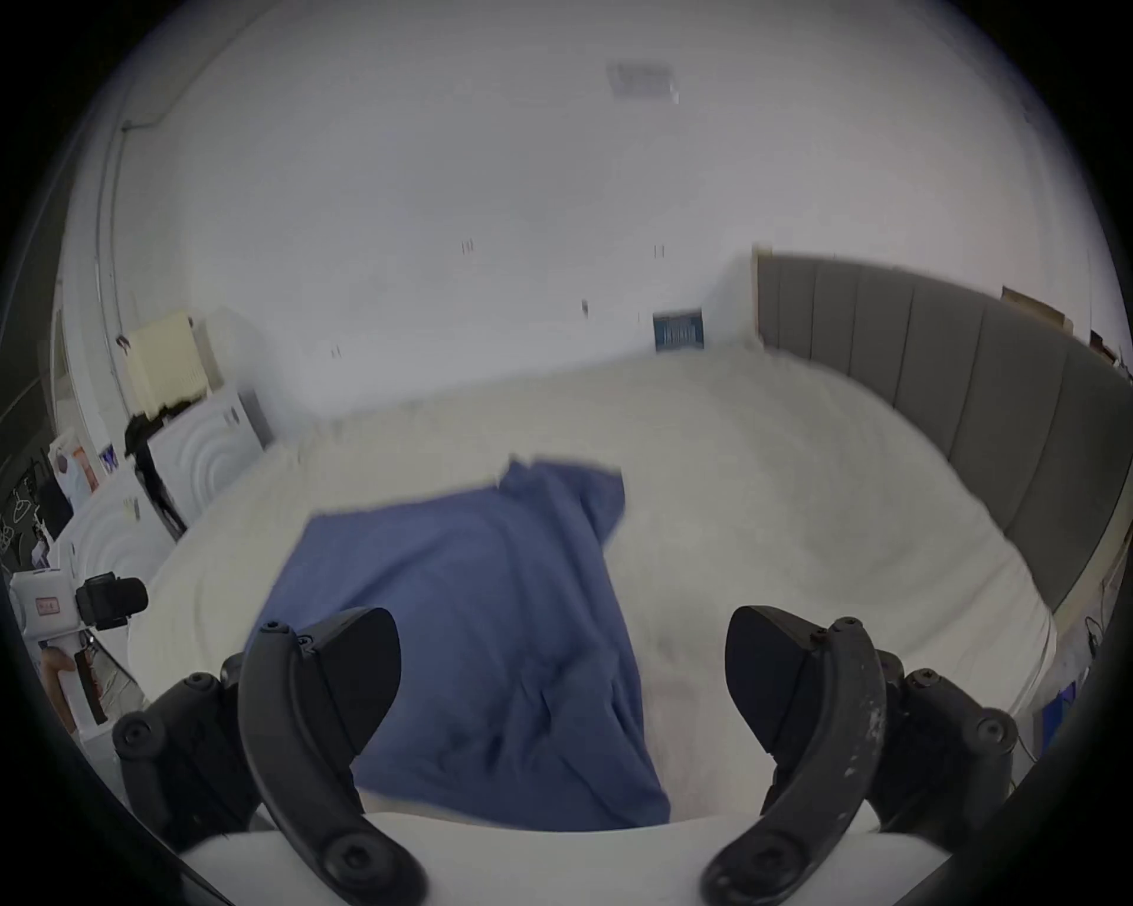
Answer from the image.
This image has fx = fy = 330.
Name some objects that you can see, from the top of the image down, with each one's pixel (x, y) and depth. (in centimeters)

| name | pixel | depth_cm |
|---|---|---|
| dark blue box | [674, 331] | 106.3 |
| blue cloth | [518, 703] | 25.2 |

